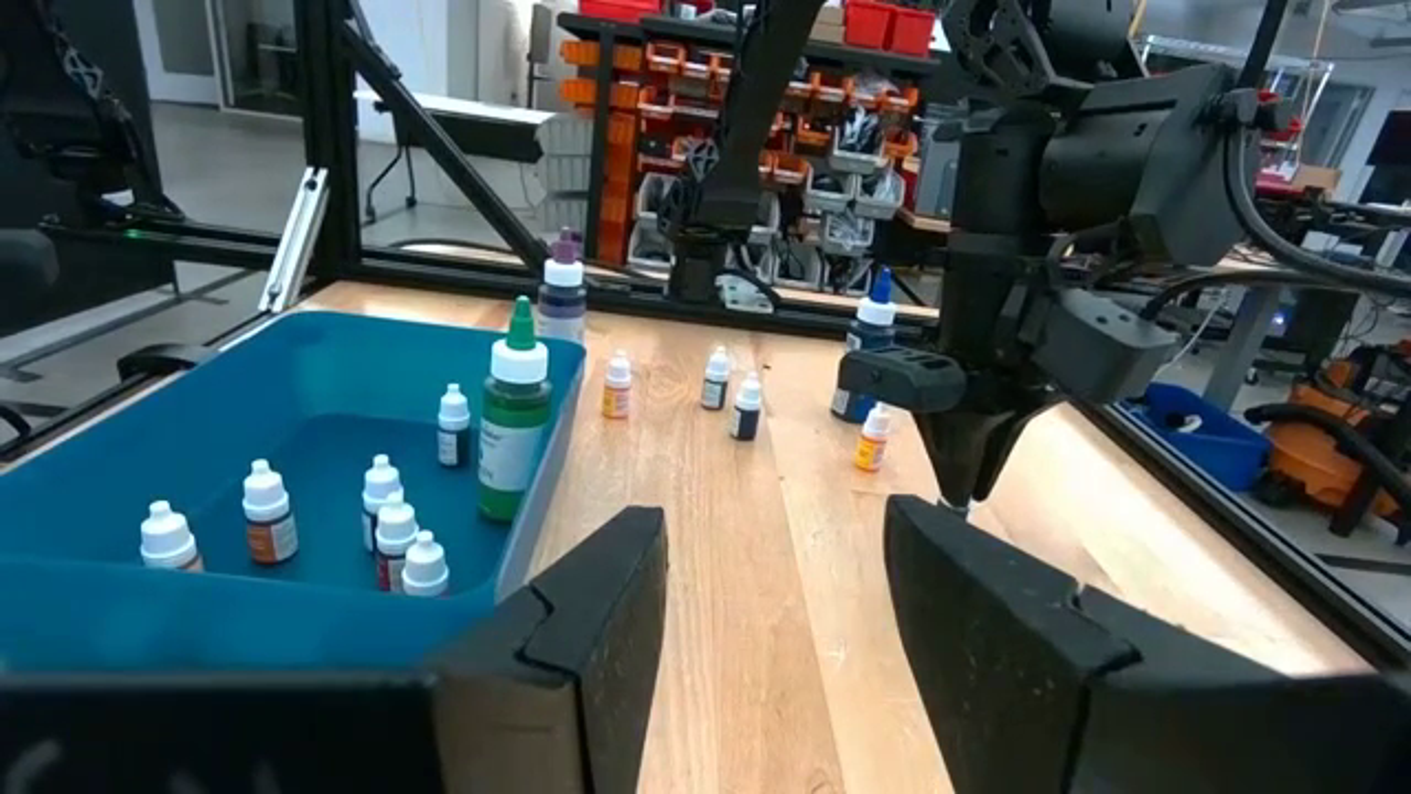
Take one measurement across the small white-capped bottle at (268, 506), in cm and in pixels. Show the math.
Real size ≈ 4.8 cm
Edge pixels: (263, 459), (275, 562)
Size in the image = √((275 - 263)² + (562 - 459)²) = 104 px
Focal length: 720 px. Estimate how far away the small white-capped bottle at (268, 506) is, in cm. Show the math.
Distance = focal length · real size / size in the image = 720 · 4.8 / 104 = 33.2 cm
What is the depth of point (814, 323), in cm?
73.6
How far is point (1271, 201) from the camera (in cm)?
319.1
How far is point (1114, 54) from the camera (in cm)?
32.5
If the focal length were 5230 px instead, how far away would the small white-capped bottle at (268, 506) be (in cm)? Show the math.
Distance = focal length · real size / size in the image = 5230 · 4.8 / 104 = 241.4 cm
